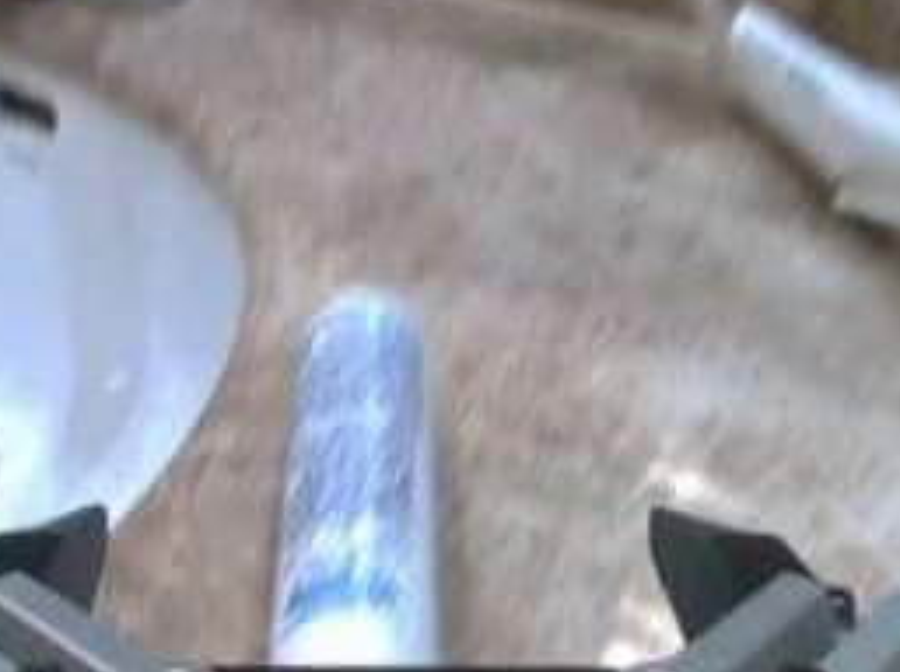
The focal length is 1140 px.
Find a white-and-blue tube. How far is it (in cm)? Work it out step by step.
Position in the image: (355, 463)
Edge pixels: (285, 476), (439, 476)
Apparent size = 439 − 285 = 154 px
Physical size ≈ 3.8 cm
Depth = focal length × physical size ÷ apparent size = 1140 × 3.8 ÷ 154 = 28.1 cm
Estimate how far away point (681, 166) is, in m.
0.433
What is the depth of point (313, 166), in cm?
45.0
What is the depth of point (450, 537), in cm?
30.9
